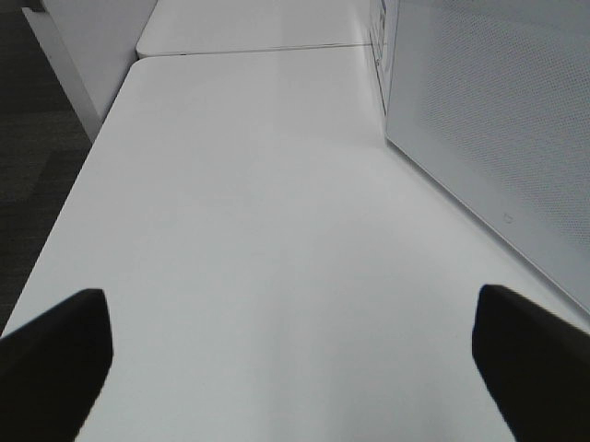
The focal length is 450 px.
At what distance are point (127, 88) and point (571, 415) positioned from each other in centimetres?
66.0

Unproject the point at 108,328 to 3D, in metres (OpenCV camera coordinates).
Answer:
(-0.048, 0.033, 0.119)

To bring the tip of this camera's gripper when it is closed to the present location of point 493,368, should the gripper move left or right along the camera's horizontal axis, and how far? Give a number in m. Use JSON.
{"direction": "right", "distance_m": 0.049}

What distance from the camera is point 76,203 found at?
0.501 m

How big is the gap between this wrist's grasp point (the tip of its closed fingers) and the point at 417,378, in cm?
26.3

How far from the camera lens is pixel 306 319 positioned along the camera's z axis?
38.4 centimetres

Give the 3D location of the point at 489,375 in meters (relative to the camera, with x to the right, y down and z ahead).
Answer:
(0.049, 0.043, 0.114)

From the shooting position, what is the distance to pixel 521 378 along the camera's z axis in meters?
0.101

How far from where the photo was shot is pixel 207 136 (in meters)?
0.560

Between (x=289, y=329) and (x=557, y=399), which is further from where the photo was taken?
(x=289, y=329)

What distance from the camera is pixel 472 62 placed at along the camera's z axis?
36.1cm

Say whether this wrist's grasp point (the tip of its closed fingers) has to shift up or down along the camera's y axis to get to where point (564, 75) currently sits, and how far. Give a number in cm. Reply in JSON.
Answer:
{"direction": "up", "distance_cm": 11.3}

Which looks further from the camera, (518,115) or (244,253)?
(244,253)

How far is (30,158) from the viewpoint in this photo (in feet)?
5.588

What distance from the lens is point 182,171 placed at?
20.50 inches

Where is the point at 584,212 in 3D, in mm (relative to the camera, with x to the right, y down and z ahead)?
(206, 8, 325)

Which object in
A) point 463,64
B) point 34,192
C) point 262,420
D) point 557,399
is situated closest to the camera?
point 557,399

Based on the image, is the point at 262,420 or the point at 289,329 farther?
the point at 289,329

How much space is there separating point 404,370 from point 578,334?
27.8 centimetres

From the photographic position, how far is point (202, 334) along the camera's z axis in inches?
15.06

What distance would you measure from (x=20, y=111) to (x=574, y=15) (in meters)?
2.116

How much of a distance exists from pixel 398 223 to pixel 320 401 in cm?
18.5

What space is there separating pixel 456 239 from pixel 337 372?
169mm

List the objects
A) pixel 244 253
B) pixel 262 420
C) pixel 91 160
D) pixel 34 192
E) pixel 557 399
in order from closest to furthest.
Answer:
pixel 557 399 < pixel 262 420 < pixel 244 253 < pixel 91 160 < pixel 34 192

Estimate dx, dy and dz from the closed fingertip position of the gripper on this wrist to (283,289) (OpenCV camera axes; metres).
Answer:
(-0.009, 0.047, 0.285)

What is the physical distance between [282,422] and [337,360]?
6.1 centimetres

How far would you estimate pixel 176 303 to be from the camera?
405 millimetres
